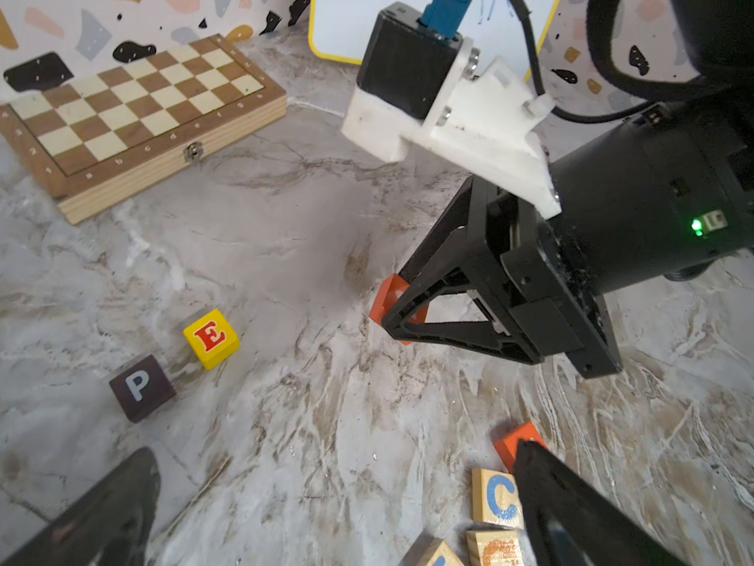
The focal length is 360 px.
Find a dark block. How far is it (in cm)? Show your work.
Location: (143, 388)
Endpoints: (128, 368), (155, 409)
Size in pixels = sqrt((155 - 128)**2 + (409 - 368)**2) = 49 px
Physical size ~ 3.2 cm
Depth = focal length * physical size / size in pixels = 360 * 3.2 / 49 = 23.5 cm
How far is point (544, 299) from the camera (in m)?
0.124
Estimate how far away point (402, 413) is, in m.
0.271
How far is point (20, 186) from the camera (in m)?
0.310
